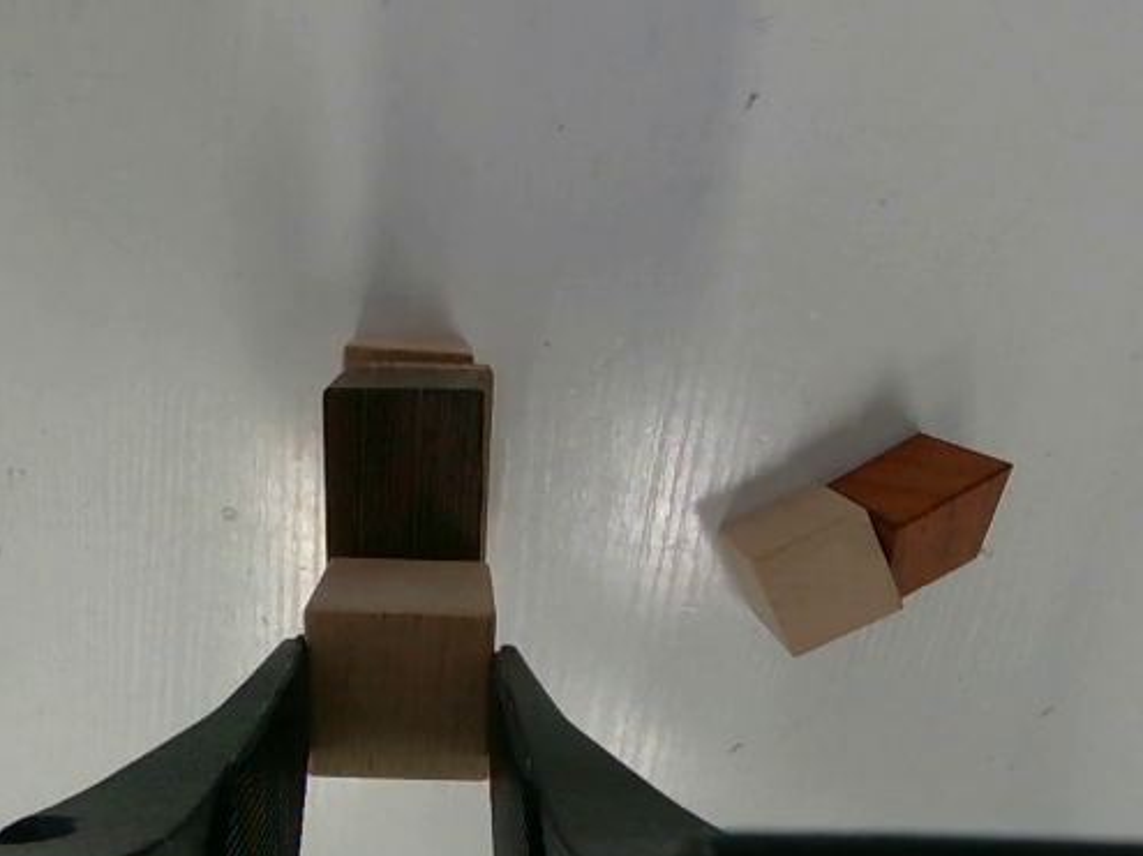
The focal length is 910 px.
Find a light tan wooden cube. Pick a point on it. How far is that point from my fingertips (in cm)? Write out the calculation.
Where the fingertips would meet: at (401, 662), depth: about 14.9 cm
Light tan wooden cube: at (400, 700), depth: about 14.4 cm
Forward = object depth - fingertip depth = 14.4 - 14.9 = -0.5 cm
Right of the fingertips: about 0.0 cm
Down from the fingertips: about 0.5 cm
Straight-line distance = sqrt(forward^2 + right^2 + down^2) = sqrt((-0.5)^2 + 0.0^2 + 0.5^2) = 0.7 cm
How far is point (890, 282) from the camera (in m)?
0.23
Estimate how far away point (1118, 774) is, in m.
0.27
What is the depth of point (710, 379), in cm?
23.5
